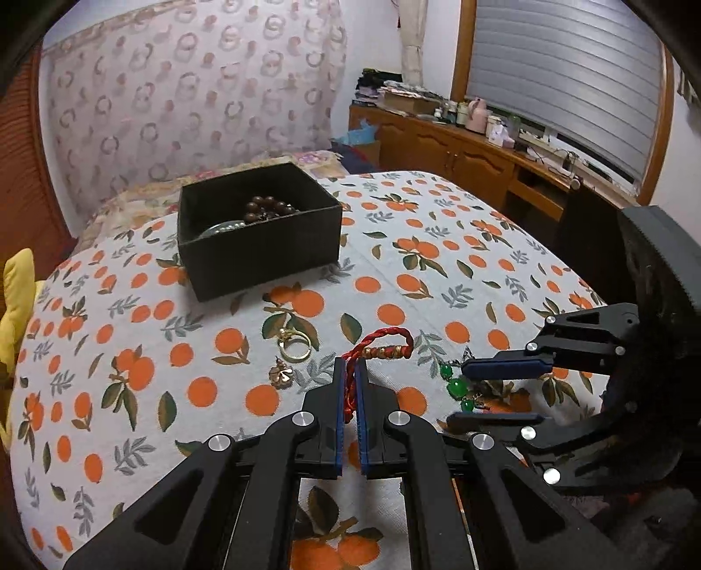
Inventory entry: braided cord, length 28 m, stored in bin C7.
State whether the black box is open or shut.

The black box is open.

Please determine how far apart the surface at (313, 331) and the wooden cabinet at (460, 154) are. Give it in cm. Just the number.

152.3

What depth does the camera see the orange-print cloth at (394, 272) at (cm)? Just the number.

23.9

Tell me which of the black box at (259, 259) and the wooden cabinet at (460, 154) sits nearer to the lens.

black box

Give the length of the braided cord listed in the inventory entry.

The braided cord is listed as 28 m long.

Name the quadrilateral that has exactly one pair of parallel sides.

A trapezoid (trapezium)

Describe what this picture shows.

Robot grippers reach over a table with a fruit-patterned cloth, where small pieces of jewelry lie near a black box.

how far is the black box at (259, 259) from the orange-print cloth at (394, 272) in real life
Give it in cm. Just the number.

11.8

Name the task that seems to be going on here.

Sorting jewelry into a box

